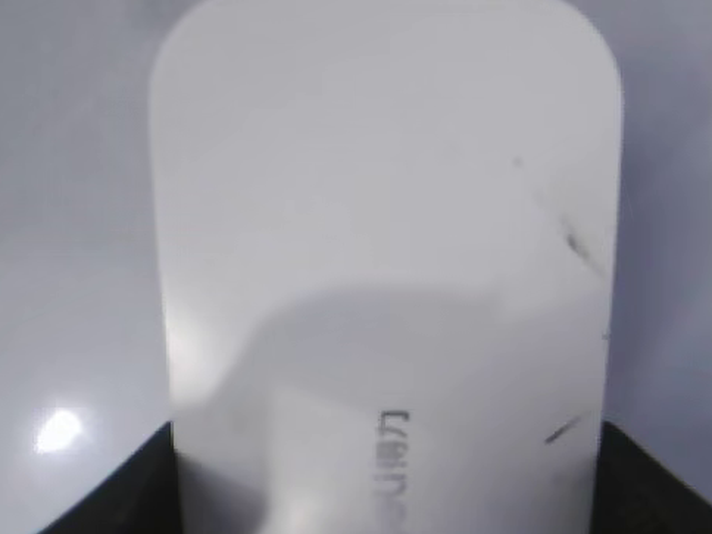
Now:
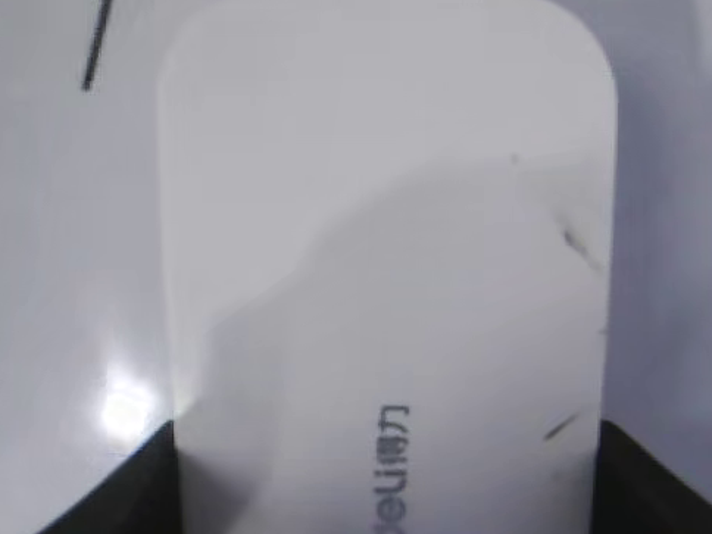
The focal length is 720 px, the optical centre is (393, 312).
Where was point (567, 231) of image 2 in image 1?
moved
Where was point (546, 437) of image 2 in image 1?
moved
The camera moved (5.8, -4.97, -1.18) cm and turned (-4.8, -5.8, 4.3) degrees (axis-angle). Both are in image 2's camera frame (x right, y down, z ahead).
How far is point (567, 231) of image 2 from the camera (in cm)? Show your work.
Same point in image 1: it moved, so can't triangulate
Depth by eye ~ 9.5 cm
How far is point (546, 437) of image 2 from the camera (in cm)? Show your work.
Same point in image 1: it moved, so can't triangulate
Depth by eye ~ 10.1 cm
